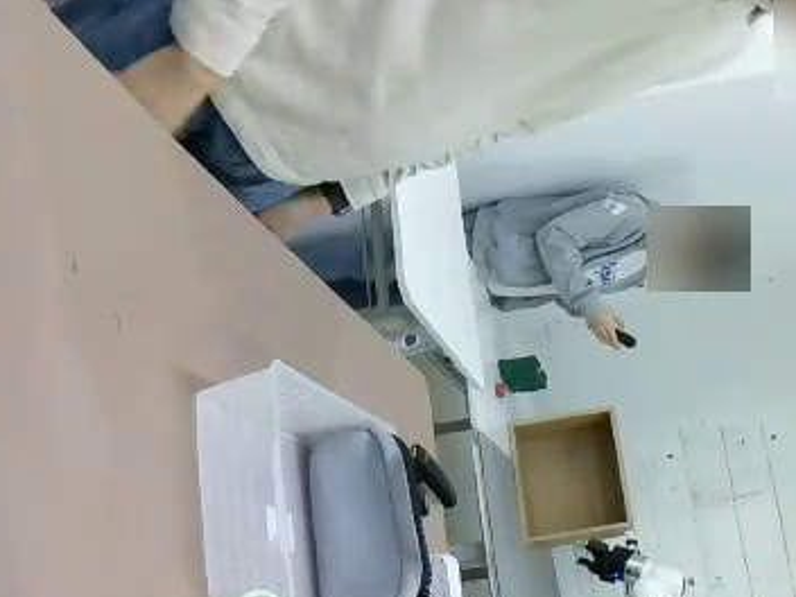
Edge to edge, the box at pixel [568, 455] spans 0.30 m.
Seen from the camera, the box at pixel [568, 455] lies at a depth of 2.38 m.
